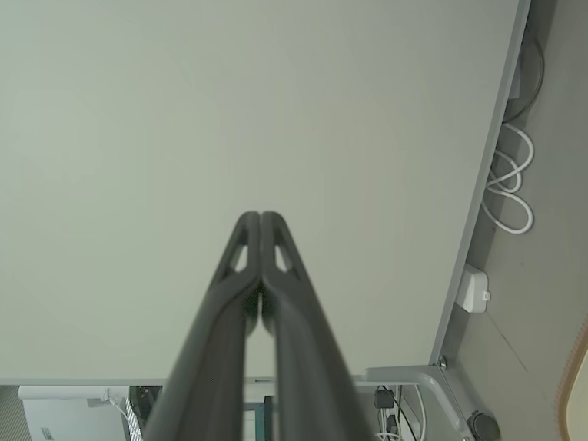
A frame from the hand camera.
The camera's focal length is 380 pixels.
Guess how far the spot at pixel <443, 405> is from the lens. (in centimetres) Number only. 90.2
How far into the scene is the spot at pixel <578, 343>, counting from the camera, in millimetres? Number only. 425
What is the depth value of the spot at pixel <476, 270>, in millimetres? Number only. 881
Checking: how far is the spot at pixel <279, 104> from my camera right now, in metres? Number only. 0.628
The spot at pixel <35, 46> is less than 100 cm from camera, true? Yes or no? yes
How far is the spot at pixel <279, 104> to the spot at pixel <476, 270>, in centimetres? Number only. 58.9
